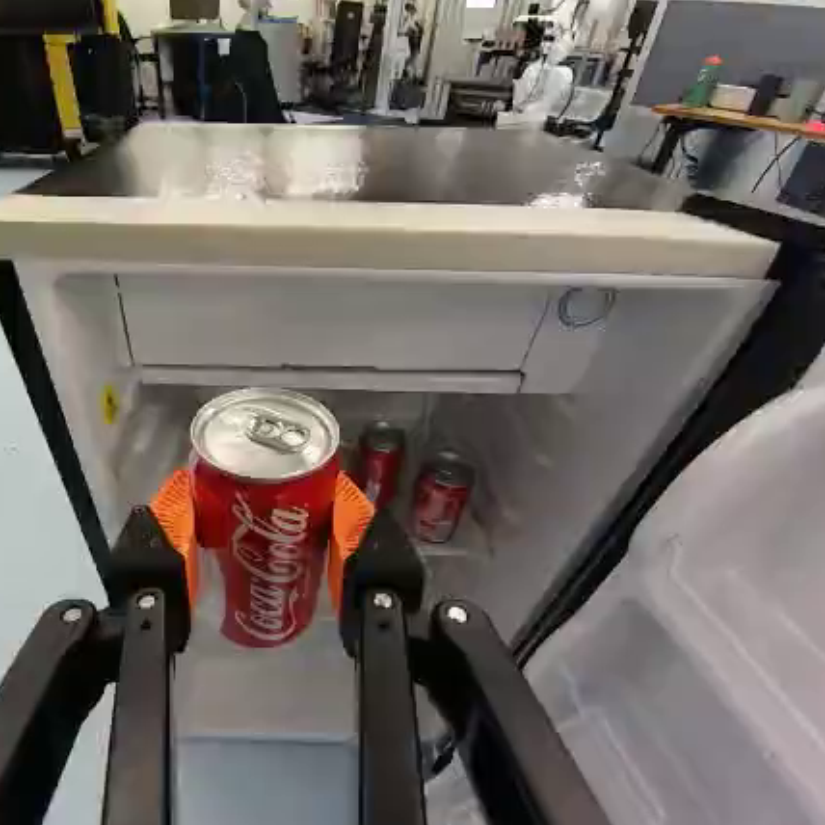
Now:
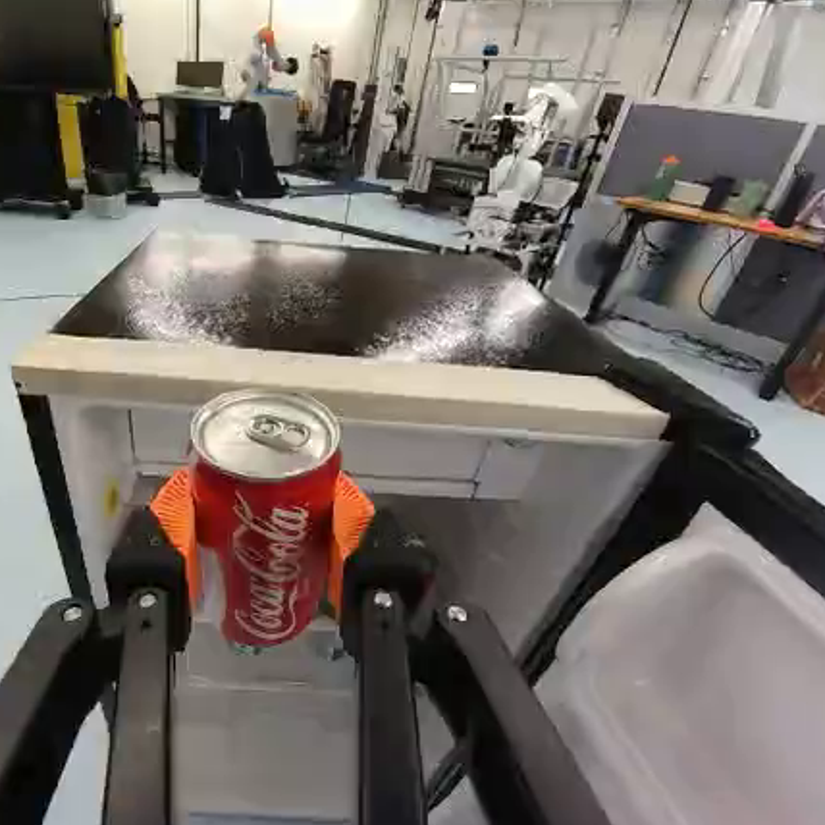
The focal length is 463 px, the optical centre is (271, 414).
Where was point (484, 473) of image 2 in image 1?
[532, 361]
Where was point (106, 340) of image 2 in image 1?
[88, 198]
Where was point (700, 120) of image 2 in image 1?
[745, 15]
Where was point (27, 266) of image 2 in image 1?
hidden
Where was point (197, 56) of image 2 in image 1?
out of view
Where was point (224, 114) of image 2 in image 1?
[223, 48]
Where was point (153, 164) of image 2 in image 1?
[151, 110]
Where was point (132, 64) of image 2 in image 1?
[122, 1]
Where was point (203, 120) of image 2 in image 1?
[200, 54]
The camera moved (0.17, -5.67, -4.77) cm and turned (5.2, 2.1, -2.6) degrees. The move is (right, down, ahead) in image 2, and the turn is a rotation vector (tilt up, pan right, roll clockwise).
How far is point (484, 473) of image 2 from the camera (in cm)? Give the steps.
In image 1: (532, 361)
Lens distortion: small
With the camera's turn undone = (532, 361) rotated by (-5.2, -2.1, 2.6) degrees = (510, 415)
Disparity in y = 415 - 473 = -58 px
Pixels from centre = 415 - 414 = 1 px
Depth = (focal length * move down - pixels from centre * move ahead) / disparity = (463 * (-5.67) - 1 * (-4.77)) / (-58) = (-2625.21 - (-4.77)) / (-58) = -2620.44 / (-58) = 45.2 cm
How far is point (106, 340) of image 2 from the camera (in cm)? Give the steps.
In image 1: (88, 198)
Lens distortion: small
With the camera's turn undone = (88, 198) rotated by (-5.2, -2.1, 2.6) degrees = (84, 236)
Disparity in y = 236 - 340 = -104 px
Pixels from centre = 236 - 414 = -178 px
Depth = (focal length * move down - pixels from centre * move ahead) / disparity = (463 * (-5.67) - (-178) * (-4.77)) / (-104) = (-2625.21 - 849.06) / (-104) = -3474.27 / (-104) = 33.4 cm
